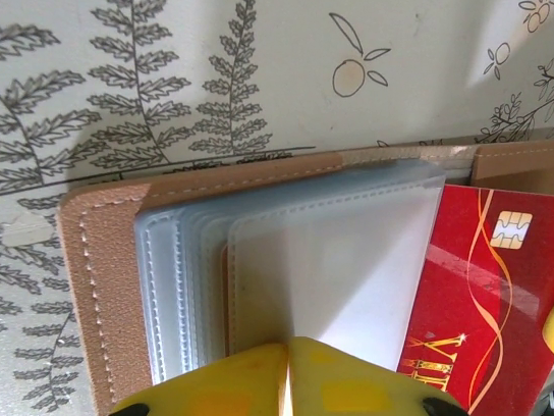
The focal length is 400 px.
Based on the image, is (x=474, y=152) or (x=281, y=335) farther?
(x=474, y=152)

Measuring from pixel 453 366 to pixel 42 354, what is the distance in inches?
4.47

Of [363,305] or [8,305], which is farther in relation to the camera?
[363,305]

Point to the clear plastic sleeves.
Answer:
[325, 263]

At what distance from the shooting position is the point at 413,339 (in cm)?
11.8

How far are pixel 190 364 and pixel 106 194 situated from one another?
4.0 centimetres

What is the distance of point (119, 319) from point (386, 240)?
0.198 ft

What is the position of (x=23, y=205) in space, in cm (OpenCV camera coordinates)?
(-4.1, 0.0, 6.4)

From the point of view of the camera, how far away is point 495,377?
0.12 m

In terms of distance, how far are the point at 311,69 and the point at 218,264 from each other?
0.04 m

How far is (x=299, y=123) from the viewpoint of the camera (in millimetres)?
84

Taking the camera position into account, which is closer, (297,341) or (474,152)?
(297,341)

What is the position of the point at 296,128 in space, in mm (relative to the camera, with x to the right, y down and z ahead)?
(4, -17, 84)

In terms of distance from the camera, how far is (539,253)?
0.352ft

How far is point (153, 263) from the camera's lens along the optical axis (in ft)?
0.24

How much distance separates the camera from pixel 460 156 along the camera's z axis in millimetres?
107

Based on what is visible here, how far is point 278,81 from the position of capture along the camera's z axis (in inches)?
3.04

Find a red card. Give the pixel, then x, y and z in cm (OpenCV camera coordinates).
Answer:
[488,304], at (6.1, 2.8, 11.4)

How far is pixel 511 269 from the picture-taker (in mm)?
110
